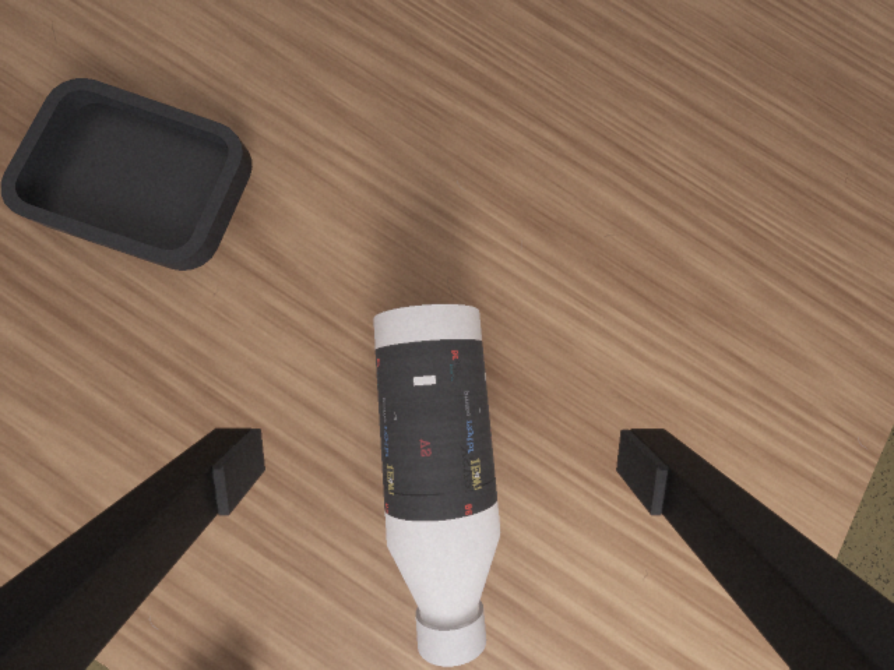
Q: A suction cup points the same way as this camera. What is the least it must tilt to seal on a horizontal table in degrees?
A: 9
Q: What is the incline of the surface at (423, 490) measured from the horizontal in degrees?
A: 17
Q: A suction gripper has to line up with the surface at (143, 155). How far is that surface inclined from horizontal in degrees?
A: 0
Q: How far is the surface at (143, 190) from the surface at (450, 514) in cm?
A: 23.1
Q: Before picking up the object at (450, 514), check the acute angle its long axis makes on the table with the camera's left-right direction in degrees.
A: 85
